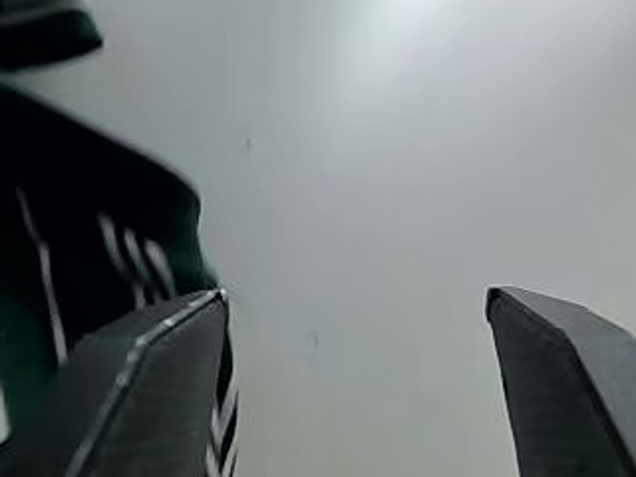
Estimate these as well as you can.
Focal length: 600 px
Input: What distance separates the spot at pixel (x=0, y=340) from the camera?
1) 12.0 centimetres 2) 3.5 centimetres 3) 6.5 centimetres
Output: 1
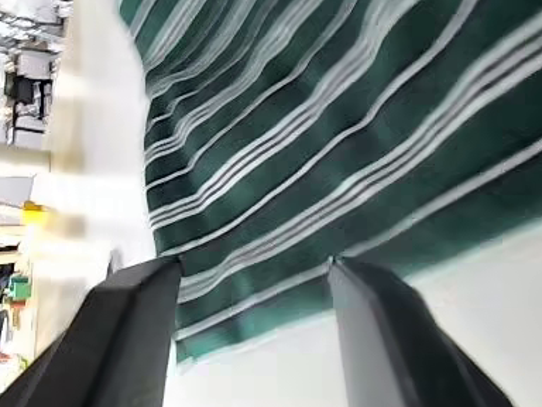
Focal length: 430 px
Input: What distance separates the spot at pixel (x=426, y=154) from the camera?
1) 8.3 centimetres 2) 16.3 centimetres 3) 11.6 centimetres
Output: 3
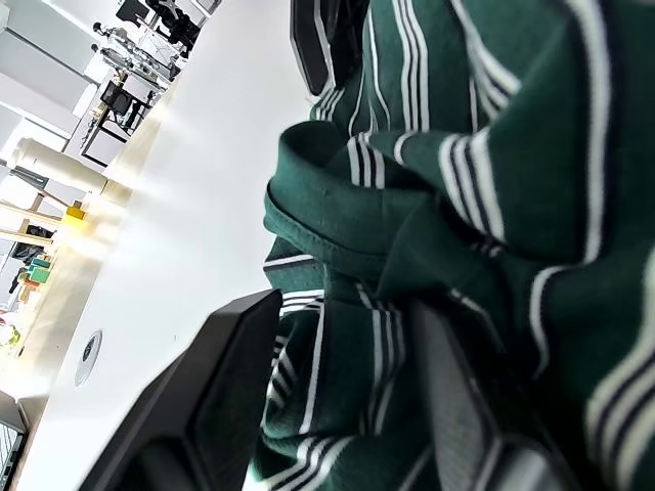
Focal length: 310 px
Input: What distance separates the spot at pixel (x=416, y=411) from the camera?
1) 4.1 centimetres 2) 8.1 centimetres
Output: 2
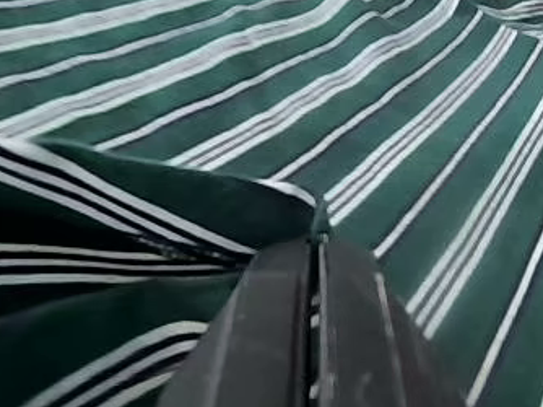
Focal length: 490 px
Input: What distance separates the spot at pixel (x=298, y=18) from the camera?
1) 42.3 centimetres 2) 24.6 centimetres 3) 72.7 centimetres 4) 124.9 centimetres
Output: 2
